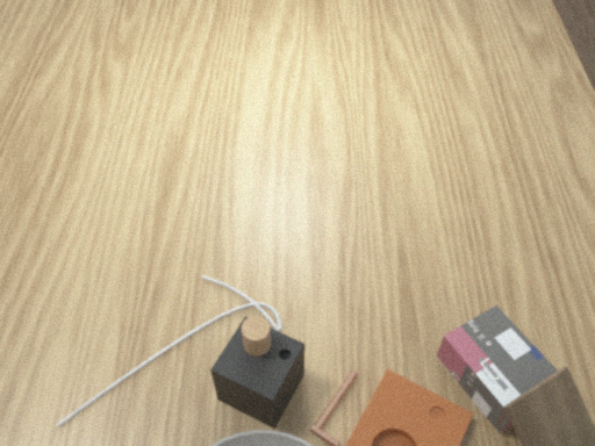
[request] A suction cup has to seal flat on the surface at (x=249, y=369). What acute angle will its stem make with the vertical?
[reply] 0 deg
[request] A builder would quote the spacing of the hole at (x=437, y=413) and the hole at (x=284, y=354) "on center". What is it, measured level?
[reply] 167 millimetres
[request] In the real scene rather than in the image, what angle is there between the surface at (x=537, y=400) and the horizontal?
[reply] 36 deg
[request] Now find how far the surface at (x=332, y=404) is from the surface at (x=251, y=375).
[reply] 108 millimetres
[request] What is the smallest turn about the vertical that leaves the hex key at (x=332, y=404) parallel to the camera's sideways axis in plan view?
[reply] 55 deg
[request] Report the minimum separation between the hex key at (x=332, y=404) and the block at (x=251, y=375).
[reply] 35 millimetres
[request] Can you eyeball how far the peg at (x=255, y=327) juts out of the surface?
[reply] 33 millimetres
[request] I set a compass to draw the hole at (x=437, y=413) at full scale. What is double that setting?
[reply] 16 millimetres
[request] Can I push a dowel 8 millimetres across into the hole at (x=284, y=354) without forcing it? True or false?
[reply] true
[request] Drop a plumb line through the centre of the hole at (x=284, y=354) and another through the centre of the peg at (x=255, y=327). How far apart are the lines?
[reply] 31 millimetres
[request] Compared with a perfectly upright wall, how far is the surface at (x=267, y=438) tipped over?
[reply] 28 deg
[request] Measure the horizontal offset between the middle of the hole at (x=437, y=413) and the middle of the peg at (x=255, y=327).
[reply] 198 millimetres
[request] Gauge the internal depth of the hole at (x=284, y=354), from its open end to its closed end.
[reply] 8 millimetres
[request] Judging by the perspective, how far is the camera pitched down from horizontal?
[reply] 51 deg
